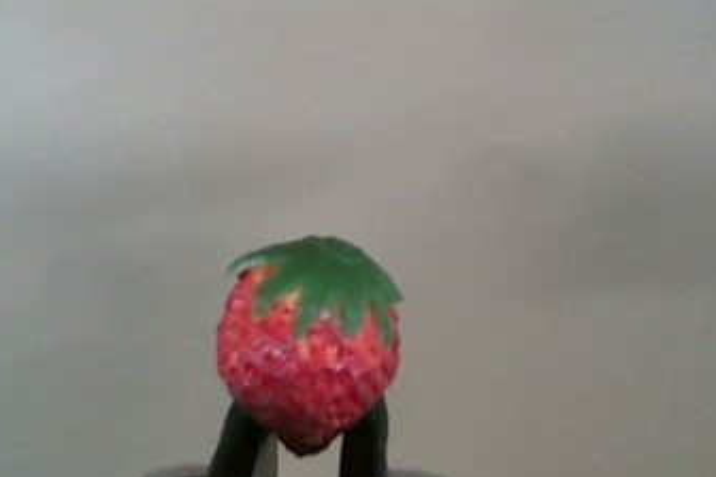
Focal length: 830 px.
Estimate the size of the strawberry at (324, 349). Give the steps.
Actual size ≈ 3.5 cm
Edges: (236, 261), (376, 401)
Size in pixels = √((376 − 236)² + (401 − 261)²) = 198 px
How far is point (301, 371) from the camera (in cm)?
13.1
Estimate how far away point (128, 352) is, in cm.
26.4
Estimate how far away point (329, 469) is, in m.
0.266
